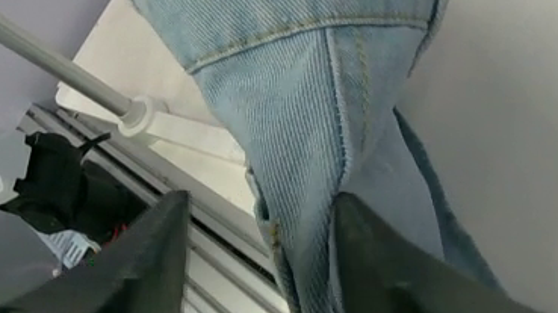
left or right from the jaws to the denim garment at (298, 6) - right
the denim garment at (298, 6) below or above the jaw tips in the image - above
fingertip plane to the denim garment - 5.1 cm
